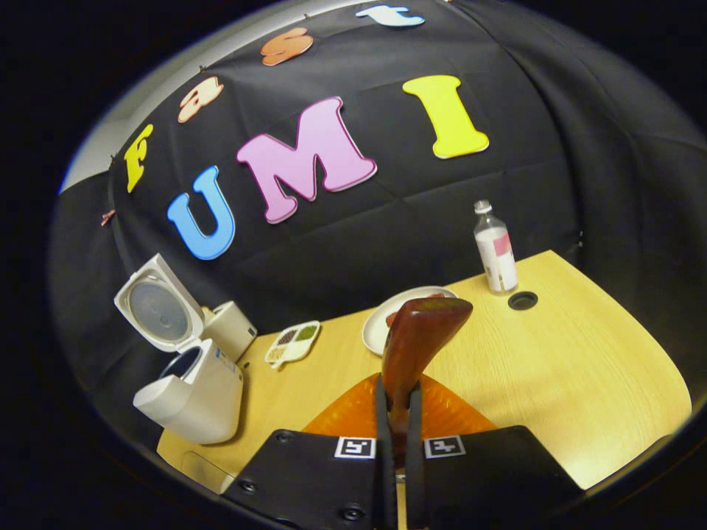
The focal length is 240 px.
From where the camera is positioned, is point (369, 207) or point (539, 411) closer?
point (539, 411)

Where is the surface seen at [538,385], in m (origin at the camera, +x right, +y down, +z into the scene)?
(0.207, 0.163, 0.177)

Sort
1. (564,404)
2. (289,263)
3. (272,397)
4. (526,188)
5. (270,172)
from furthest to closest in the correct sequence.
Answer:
1. (289,263)
2. (270,172)
3. (526,188)
4. (272,397)
5. (564,404)

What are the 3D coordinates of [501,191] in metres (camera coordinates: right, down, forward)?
(0.379, -0.226, 0.504)

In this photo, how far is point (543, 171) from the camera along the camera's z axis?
1.463 feet

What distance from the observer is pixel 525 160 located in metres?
0.45

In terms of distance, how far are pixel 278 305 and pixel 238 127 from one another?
27.59 inches

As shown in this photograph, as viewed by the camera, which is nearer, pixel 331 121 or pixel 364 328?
pixel 364 328

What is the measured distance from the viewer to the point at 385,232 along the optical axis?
620 mm

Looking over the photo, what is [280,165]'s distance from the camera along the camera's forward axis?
23.89 inches

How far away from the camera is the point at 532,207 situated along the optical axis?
1.623 ft

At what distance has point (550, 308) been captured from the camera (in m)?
0.27

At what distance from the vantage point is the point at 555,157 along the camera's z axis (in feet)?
1.36

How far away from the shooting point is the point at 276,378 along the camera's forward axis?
0.47 m

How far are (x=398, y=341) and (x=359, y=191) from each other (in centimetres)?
56.0

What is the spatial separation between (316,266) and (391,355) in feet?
2.04

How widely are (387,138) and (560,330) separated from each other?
599mm

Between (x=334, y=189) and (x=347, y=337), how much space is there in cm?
42.3

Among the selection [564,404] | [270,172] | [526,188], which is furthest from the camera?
[270,172]

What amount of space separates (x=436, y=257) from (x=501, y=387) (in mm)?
455

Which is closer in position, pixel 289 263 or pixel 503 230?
pixel 503 230

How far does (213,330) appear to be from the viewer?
1.995 feet

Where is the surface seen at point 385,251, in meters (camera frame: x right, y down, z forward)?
(0.087, -0.042, 0.640)
